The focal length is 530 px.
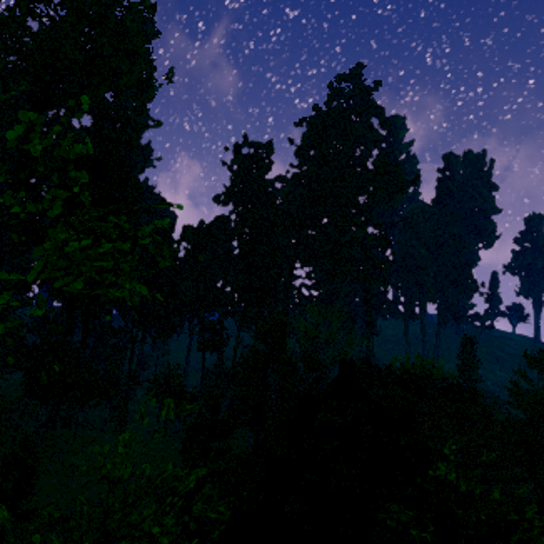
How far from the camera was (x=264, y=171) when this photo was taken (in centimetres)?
6971

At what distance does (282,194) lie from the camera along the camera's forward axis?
252 feet

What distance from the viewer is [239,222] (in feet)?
229

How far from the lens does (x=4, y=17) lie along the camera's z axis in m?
40.7

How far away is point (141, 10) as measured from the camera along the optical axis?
1974 inches

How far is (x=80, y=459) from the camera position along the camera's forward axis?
37117 mm

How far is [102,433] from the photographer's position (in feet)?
174

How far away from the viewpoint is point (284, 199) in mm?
71378
